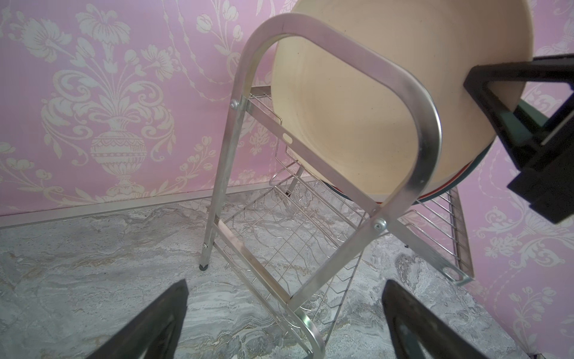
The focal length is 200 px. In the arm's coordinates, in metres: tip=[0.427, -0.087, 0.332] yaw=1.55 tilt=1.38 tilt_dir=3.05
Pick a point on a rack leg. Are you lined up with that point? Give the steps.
Rack leg: pixel (234, 124)
Spot straight below the gripper: below the picture
Error right in the picture ≈ -0.050 m
Error up in the picture ≈ 0.148 m
Picture right, in the arm's axes = (cos(yaw), sin(yaw)) = (cos(1.55), sin(1.55)) = (0.021, 1.000)
Picture up, in the arm's axes = (-sin(yaw), cos(yaw)) = (-1.000, 0.021)
Move = error right · picture right + error up · picture up = -0.050 · (0.021, 1.000) + 0.148 · (-1.000, 0.021) = (-0.149, -0.047) m
Goal = tip + move = (0.427, -0.087) + (-0.149, -0.047) = (0.278, -0.134) m
Length of the move = √((-0.149)² + (-0.047)²) = 0.156 m
Lined up (within 0.02 m)? 0.156 ≥ 0.02, so no
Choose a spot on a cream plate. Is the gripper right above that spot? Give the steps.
Cream plate: pixel (343, 114)
Spot straight below the gripper: below the picture
Error right in the picture ≈ 0.065 m
Error up in the picture ≈ 0.185 m
Picture right, in the arm's axes = (cos(yaw), sin(yaw)) = (cos(1.55), sin(1.55)) = (0.021, 1.000)
Picture up, in the arm's axes = (-sin(yaw), cos(yaw)) = (-1.000, 0.021)
Move = error right · picture right + error up · picture up = 0.065 · (0.021, 1.000) + 0.185 · (-1.000, 0.021) = (-0.184, 0.069) m
Goal = tip + move = (0.427, -0.087) + (-0.184, 0.069) = (0.243, -0.018) m
Length of the move = √((-0.184)² + 0.069²) = 0.197 m
Lined up (within 0.02 m)? 0.197 ≥ 0.02, so no
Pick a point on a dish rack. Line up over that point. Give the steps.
Dish rack: pixel (291, 244)
Spot straight below the gripper: below the picture
Error right in the picture ≈ 0.148 m
Error up in the picture ≈ 0.257 m
Picture right, in the arm's axes = (cos(yaw), sin(yaw)) = (cos(1.55), sin(1.55)) = (0.021, 1.000)
Picture up, in the arm's axes = (-sin(yaw), cos(yaw)) = (-1.000, 0.021)
Move = error right · picture right + error up · picture up = 0.148 · (0.021, 1.000) + 0.257 · (-1.000, 0.021) = (-0.254, 0.153) m
Goal = tip + move = (0.427, -0.087) + (-0.254, 0.153) = (0.173, 0.066) m
Length of the move = √((-0.254)² + 0.153²) = 0.297 m
Lined up already (within 0.02 m)? 0.297 ≥ 0.02, so no
